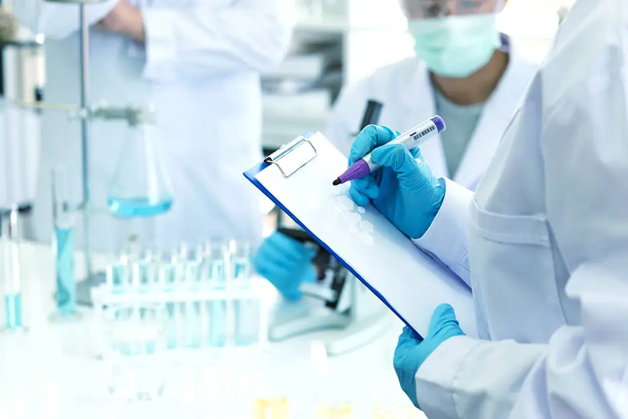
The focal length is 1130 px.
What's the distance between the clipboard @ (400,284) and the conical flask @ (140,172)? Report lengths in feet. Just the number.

1.9

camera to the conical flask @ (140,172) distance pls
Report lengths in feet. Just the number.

5.3

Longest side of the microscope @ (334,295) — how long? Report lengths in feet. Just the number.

1.2

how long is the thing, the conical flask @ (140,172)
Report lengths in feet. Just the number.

0.5

